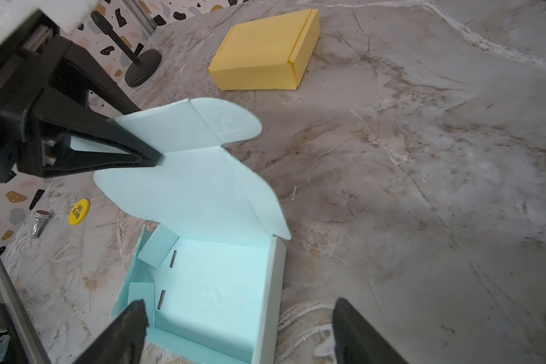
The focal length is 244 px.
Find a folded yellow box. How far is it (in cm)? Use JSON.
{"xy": [265, 53], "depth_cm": 35.1}
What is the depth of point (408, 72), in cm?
27.8
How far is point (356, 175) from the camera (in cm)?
25.2
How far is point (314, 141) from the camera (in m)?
0.29
